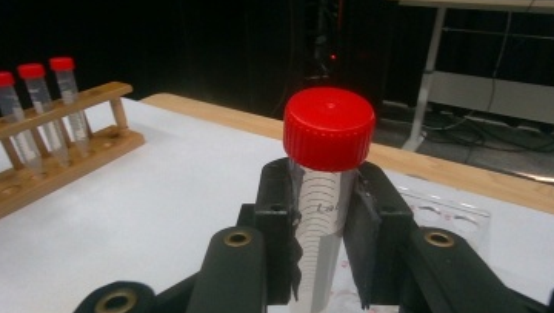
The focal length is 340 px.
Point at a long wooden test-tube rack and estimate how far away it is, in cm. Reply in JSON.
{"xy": [8, 188], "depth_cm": 36.0}
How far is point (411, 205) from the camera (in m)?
0.241
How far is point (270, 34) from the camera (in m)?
1.485
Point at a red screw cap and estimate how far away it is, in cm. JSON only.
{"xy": [31, 71], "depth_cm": 34.3}
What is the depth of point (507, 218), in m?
0.333
